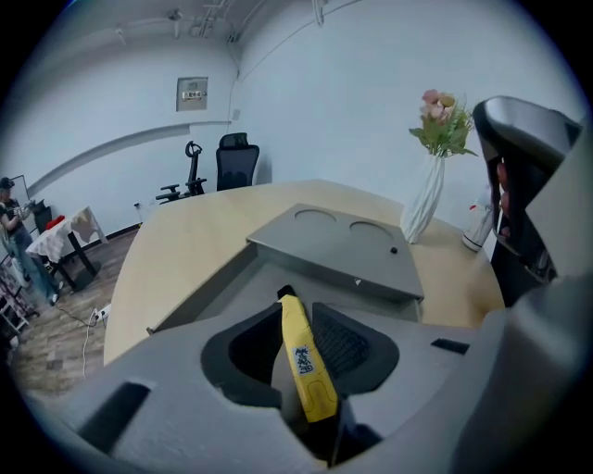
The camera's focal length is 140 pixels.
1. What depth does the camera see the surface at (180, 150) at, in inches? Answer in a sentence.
The scene depth at the surface at (180, 150) is 63.0 in.
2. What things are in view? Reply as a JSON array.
["gripper", "yellow object with a dark tip", "grey container", "wooden table", "white vase", "flowers", "black office chair", "person", "cloth-covered table"]
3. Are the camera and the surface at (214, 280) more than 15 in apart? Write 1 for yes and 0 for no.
0
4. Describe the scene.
A gripper holds a yellow object with a dark tip above a grey container on a light wooden table. A white vase of flowers stands on the table to the right. Behind it are white walls, a black office chair and, at the far left, a person beside a small cloth-covered table.
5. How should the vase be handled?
Grip its body gently and keep it upright, taking care not to crush the flowers or tip it over.
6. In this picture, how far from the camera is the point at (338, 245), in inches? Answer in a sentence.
The depth of the point at (338, 245) is 7.8 in.
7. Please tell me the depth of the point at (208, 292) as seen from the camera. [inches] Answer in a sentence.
Measured from the camera, the point at (208, 292) is 5.9 in away.
